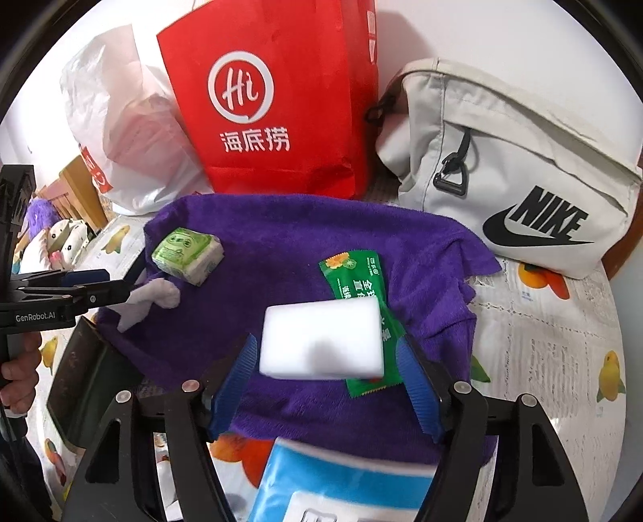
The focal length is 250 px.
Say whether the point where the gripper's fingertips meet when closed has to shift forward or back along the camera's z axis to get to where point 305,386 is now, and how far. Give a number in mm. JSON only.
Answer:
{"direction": "forward", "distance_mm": 36}

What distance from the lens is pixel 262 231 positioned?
0.868ft

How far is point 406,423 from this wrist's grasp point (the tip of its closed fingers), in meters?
0.086

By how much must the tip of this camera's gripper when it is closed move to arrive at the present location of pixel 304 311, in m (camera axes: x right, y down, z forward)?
(-0.016, -0.011, 0.032)

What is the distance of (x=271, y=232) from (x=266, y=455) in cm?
21.5

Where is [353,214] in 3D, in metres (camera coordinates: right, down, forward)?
(0.026, -0.058, 0.238)

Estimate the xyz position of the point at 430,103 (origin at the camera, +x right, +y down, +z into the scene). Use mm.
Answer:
(92, -151, 168)

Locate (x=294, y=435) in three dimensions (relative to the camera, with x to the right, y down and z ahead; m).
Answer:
(-0.018, 0.093, 0.119)

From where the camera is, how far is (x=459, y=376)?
13.5 centimetres

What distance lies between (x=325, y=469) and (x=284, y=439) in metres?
0.026

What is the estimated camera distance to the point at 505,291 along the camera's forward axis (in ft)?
0.659

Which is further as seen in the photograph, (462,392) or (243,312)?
(243,312)

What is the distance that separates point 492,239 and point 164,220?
0.373m

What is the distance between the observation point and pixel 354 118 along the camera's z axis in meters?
0.198

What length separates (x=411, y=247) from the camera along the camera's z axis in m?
0.218

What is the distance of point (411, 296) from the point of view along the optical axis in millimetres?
188

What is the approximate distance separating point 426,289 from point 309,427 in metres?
0.133

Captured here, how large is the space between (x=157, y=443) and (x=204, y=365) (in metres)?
0.091

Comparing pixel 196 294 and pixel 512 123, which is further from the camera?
pixel 196 294

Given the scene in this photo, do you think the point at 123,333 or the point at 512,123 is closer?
the point at 512,123

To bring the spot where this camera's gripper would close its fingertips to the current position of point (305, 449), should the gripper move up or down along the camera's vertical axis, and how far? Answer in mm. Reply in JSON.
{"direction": "down", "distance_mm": 48}

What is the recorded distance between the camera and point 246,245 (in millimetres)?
257

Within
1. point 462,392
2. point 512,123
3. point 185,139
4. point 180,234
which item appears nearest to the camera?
point 462,392

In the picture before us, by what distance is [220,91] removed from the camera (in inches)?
7.59

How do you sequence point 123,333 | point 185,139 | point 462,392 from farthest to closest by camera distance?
1. point 185,139
2. point 123,333
3. point 462,392

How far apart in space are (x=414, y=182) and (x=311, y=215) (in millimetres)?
112

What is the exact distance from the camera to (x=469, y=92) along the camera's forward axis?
13.9cm
